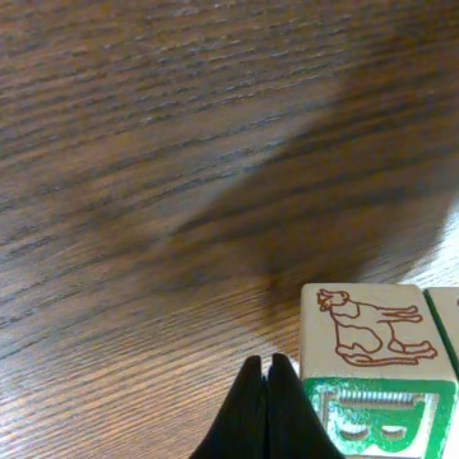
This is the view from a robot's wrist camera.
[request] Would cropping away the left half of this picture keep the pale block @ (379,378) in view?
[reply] Yes
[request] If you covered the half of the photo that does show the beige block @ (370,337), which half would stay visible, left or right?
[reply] Left
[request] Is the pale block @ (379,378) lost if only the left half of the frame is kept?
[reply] Yes
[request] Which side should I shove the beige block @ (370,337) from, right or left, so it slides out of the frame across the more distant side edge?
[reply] Right
